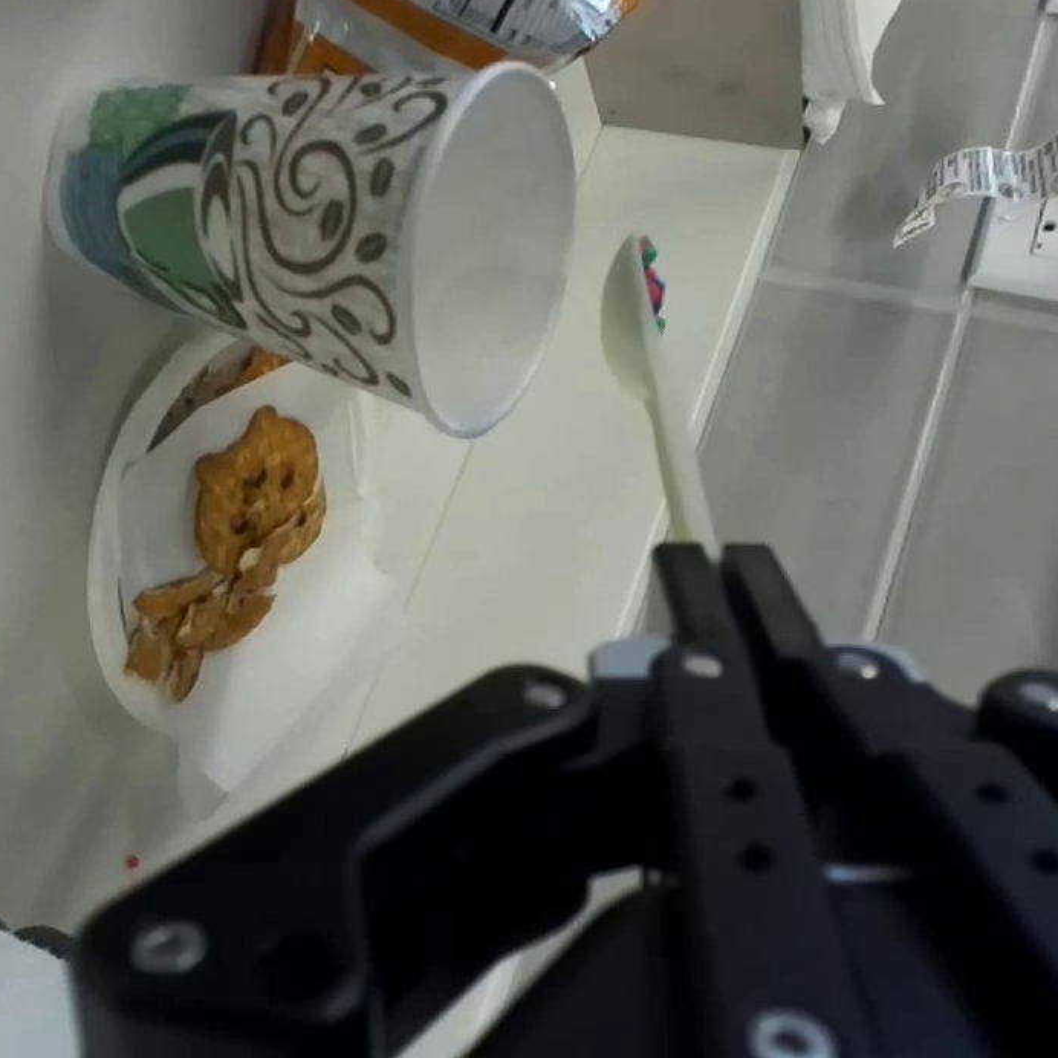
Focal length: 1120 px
- Is the patterned paper cup narrow enough to fit between fingers that open to 10 cm?
(A) No
(B) Yes
- B
- To get the orange bag at pixel (366, 12) to the patterned paper cup, which way does it have to go in the frame: down or up?
(A) up
(B) down
- B
